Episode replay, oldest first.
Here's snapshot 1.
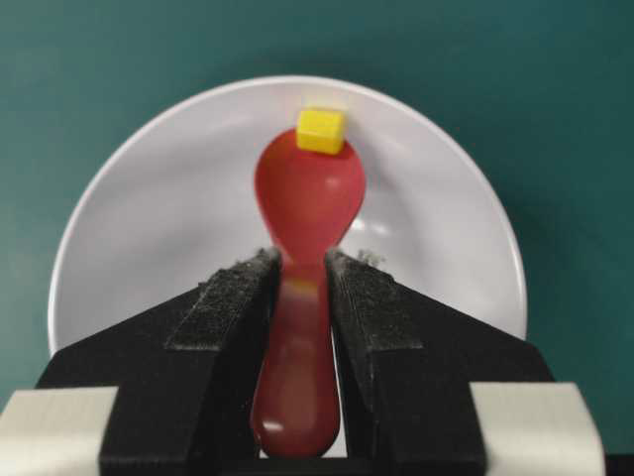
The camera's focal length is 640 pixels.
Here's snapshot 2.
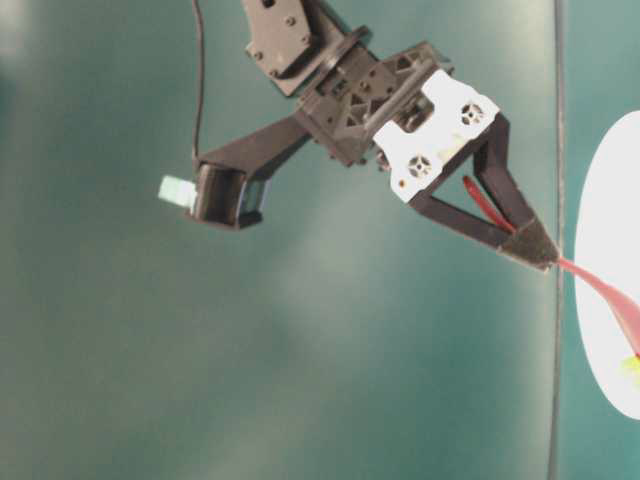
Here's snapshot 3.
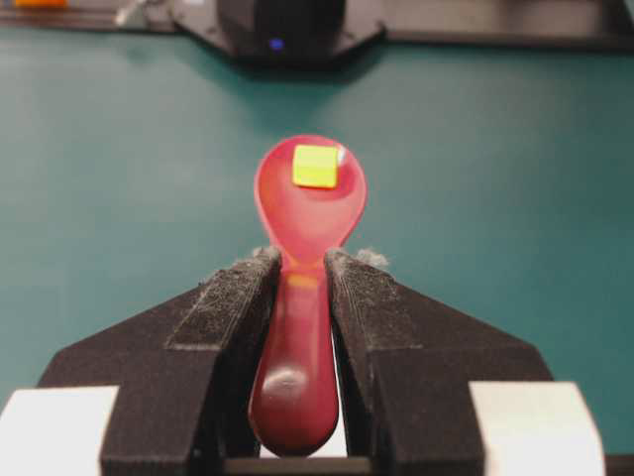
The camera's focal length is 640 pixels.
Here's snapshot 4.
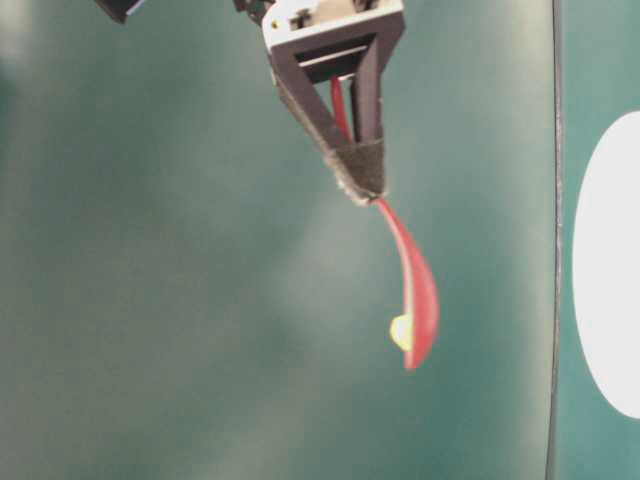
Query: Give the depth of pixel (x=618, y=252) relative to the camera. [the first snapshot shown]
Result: 27.0 cm or so.
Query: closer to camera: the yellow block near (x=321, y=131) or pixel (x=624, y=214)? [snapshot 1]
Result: The closer one is the yellow block near (x=321, y=131).
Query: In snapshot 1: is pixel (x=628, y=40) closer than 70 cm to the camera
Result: Yes.
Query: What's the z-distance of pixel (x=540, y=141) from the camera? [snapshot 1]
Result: Its depth is about 28.3 cm.
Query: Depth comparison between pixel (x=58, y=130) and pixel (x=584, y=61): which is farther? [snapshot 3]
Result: Pixel (x=584, y=61) lies farther out.
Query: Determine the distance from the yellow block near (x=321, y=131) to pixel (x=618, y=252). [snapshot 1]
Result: Best guess: 15.0 cm.
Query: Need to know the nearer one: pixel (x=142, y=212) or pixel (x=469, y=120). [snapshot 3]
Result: Pixel (x=142, y=212), by the look of it.
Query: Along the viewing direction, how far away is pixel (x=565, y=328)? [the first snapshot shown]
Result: Close to 26.4 cm.
